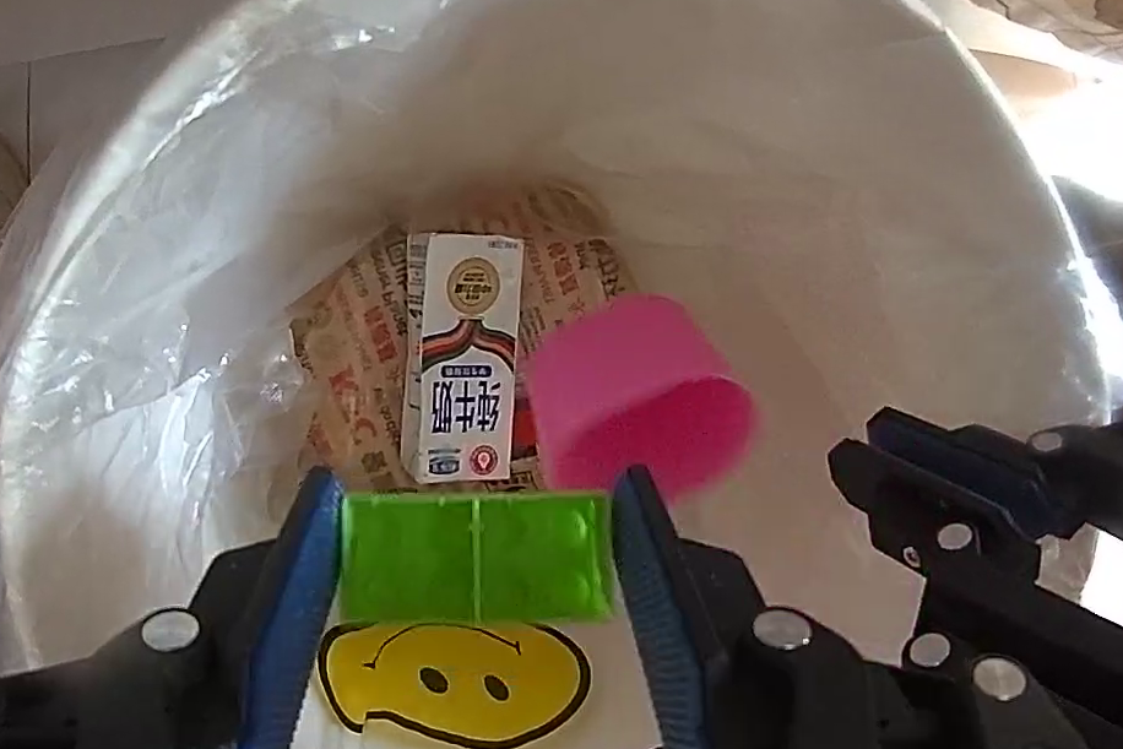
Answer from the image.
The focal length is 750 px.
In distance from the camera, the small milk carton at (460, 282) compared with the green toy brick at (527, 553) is farther.
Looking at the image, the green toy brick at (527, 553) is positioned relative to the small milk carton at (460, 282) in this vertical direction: down.
